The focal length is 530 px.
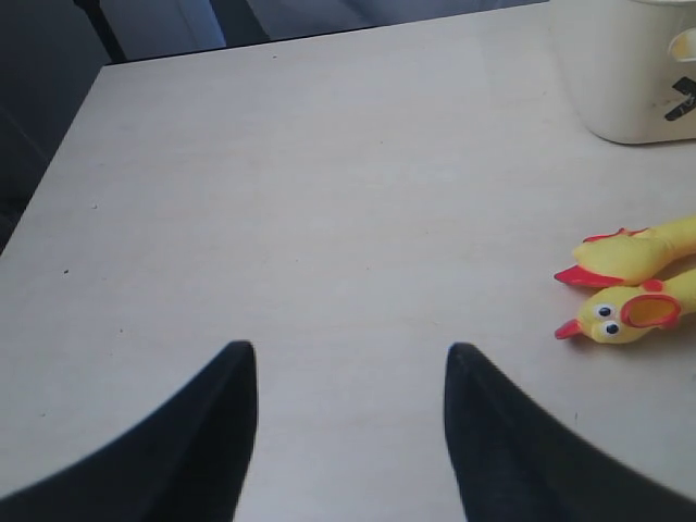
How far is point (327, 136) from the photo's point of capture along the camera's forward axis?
1.839 ft

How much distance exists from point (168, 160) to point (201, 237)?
12.9 centimetres

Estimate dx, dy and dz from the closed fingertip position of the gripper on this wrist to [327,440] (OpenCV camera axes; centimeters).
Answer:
(-1.5, 10.8, 24.8)

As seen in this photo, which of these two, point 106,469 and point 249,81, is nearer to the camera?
point 106,469

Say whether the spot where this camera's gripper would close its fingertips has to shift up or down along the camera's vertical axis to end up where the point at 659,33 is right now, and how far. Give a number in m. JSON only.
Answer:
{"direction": "up", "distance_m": 0.175}

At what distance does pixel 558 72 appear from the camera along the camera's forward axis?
21.88 inches

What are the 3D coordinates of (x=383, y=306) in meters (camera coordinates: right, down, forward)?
(0.029, 0.056, 0.424)

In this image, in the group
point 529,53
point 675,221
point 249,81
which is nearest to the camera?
point 675,221

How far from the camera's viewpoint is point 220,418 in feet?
0.30

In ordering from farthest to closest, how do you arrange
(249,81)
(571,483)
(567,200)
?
(249,81)
(567,200)
(571,483)

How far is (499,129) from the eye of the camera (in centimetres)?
52.0

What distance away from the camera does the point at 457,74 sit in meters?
0.58

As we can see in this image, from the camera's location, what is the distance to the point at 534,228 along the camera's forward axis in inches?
17.43

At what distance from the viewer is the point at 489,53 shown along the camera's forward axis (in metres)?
0.60

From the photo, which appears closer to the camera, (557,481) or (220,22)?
(557,481)

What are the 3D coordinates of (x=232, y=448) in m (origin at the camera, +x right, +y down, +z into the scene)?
(-0.021, 0.039, 0.099)

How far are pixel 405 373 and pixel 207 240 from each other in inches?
8.97

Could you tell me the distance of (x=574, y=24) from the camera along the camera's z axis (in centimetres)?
47.4

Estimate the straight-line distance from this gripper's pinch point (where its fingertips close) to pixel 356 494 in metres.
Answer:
0.26

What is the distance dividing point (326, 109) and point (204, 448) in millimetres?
534

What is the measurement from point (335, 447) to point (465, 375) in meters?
0.29

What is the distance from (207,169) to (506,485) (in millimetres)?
524

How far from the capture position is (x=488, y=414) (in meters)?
0.09

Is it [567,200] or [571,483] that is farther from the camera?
[567,200]

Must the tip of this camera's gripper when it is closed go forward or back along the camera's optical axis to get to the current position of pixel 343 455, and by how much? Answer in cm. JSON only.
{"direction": "forward", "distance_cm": 24.0}

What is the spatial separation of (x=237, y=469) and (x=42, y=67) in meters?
1.30

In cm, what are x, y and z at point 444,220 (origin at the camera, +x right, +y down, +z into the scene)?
(8.5, -1.4, 46.5)
